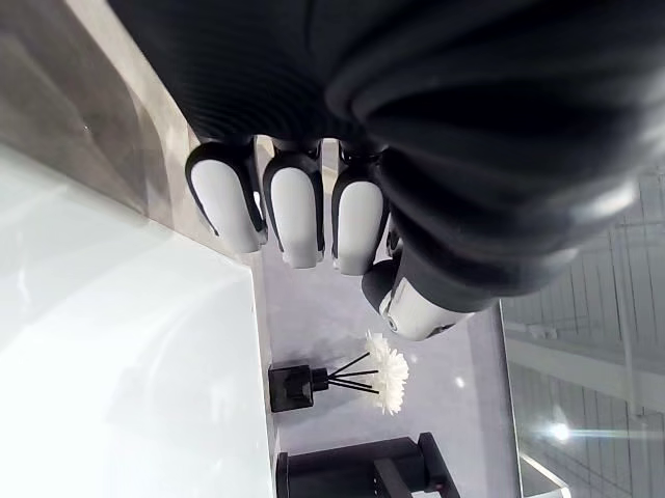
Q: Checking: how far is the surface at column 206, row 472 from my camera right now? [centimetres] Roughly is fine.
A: approximately 14 cm
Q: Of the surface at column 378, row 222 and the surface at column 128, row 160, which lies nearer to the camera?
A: the surface at column 378, row 222
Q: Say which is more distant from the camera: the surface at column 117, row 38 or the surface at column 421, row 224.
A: the surface at column 117, row 38
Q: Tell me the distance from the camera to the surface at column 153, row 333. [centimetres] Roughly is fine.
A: approximately 11 cm
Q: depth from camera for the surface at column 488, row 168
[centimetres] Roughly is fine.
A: approximately 6 cm
